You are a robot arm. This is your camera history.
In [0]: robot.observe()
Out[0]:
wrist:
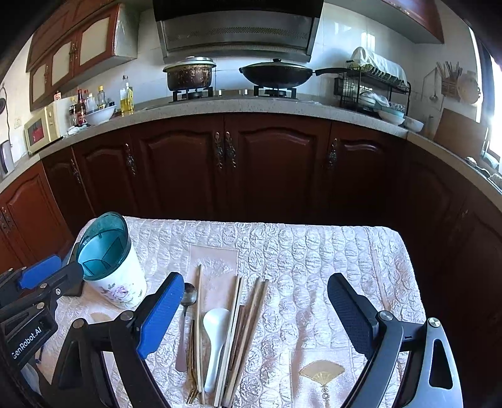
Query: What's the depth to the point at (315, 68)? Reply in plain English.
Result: That's 87.3 cm.
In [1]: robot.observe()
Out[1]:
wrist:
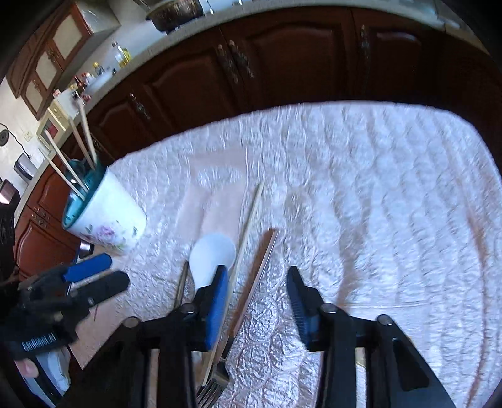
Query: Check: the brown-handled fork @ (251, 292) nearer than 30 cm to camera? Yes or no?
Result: yes
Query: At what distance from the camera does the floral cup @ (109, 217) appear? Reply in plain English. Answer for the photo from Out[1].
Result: The depth is 21.3 cm.
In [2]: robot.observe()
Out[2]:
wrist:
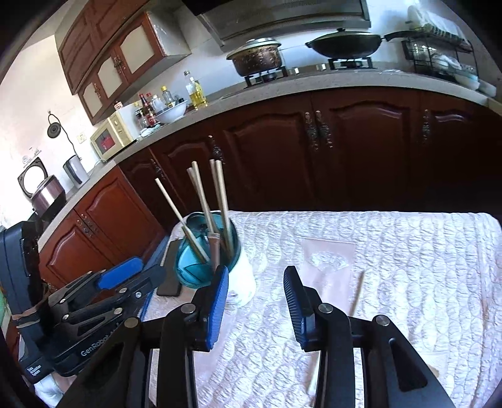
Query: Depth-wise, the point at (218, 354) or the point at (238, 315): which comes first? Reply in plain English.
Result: Looks like the point at (218, 354).
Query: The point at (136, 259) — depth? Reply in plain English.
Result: Estimated at 18.7 cm.
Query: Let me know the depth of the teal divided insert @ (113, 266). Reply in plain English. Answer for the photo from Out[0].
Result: I'd estimate 22.4 cm.
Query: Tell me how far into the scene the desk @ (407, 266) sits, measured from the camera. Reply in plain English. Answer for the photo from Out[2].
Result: 25.2 cm from the camera.
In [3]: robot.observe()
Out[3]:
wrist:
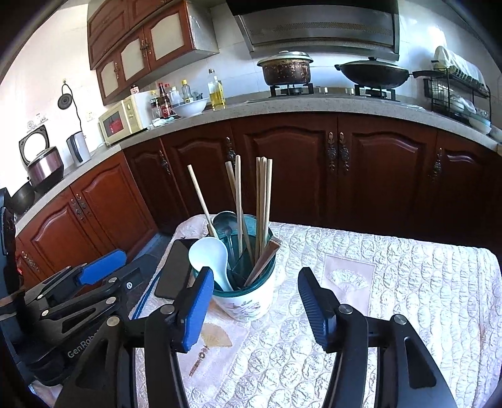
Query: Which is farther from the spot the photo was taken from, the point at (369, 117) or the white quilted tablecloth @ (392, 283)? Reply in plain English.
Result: The point at (369, 117), I'd say.
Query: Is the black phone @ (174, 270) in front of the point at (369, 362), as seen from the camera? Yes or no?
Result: no
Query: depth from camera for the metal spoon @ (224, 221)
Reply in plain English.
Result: Approximately 29.0 cm.
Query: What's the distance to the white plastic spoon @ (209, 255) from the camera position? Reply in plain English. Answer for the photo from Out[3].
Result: That's 26.3 cm.
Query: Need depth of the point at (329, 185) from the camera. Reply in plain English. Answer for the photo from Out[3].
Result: Close to 70.5 cm.
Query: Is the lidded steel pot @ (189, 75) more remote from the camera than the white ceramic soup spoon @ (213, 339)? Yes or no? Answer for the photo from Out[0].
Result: yes
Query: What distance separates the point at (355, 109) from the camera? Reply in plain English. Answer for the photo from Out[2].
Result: Its depth is about 49.1 cm.
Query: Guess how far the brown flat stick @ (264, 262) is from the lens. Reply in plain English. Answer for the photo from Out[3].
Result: 17.3 cm, roughly.
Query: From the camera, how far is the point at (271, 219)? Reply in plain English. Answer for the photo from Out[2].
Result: The point at (271, 219) sits about 40.0 cm away.
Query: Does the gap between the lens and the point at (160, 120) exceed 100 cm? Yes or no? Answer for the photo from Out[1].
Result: no
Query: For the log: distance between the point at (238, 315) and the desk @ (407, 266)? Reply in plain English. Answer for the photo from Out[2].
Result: Close to 31.8 cm.
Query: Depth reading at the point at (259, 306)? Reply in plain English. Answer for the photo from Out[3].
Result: It's roughly 26.8 cm from the lens.
